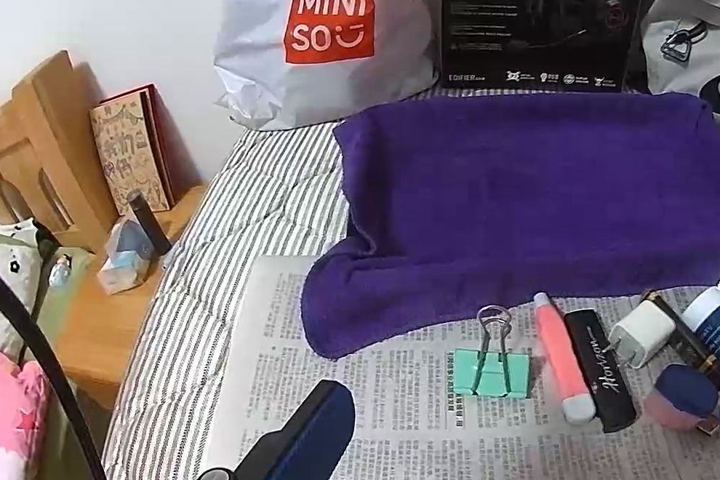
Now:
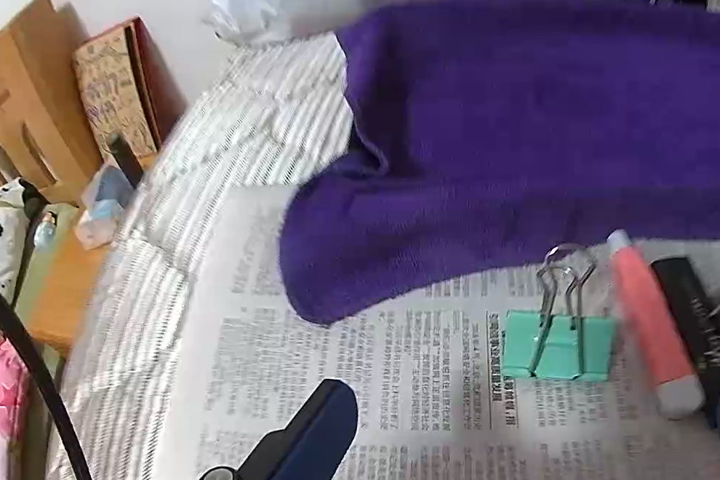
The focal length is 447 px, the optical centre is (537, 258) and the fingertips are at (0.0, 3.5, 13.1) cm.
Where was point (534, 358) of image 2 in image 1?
[475, 382]
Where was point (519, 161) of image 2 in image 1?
[474, 237]
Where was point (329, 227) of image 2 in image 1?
[336, 292]
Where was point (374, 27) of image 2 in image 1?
[363, 129]
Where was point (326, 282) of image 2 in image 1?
[334, 330]
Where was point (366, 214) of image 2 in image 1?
[361, 284]
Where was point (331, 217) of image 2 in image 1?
[337, 286]
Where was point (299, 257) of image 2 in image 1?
[315, 313]
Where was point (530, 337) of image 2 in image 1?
[472, 367]
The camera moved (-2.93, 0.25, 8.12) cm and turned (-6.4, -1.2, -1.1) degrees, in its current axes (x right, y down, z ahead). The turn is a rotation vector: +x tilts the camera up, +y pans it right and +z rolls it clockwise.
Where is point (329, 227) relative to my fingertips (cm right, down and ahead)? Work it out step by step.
In image 1: (336, 292)
Lens distortion: too large to triangulate
Depth: about 15.9 cm
Right of the camera: about -8.0 cm
Down from the camera: about -1.2 cm
Offset = (right, down, depth) - fingertips = (-8.0, -1.2, 15.9) - (0.0, 3.5, 13.1) = (-8.0, -4.7, 2.8) cm
Between the fingers? no
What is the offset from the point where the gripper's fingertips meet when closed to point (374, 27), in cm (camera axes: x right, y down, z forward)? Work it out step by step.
In image 1: (363, 129)
Lens distortion: too large to triangulate
Depth: about 25.9 cm
Right of the camera: about -11.1 cm
Down from the camera: about -15.7 cm
Offset = (right, down, depth) - fingertips = (-11.1, -15.7, 25.9) - (0.0, 3.5, 13.1) = (-11.1, -19.2, 12.8) cm
Between the fingers? no
